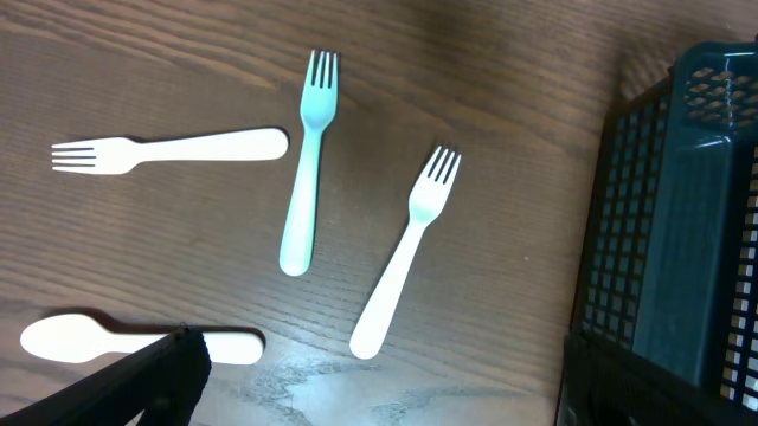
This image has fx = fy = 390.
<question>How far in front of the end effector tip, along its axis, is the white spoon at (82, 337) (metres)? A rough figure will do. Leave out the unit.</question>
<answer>0.13</answer>
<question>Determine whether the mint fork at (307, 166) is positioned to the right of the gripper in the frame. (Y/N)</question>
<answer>N.</answer>
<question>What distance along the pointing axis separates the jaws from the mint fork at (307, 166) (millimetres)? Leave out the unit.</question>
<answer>194</answer>
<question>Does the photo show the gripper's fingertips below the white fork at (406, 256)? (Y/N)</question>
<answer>Y.</answer>
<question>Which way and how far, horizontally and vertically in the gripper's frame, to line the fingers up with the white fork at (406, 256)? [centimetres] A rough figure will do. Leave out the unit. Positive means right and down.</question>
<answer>(2, 8)</answer>
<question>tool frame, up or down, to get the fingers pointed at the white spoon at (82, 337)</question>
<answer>down</answer>
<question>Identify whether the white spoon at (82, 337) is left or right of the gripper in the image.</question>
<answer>left</answer>
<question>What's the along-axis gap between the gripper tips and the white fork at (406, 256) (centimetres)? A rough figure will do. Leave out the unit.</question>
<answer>17</answer>
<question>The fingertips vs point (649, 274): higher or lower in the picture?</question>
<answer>Lower.</answer>
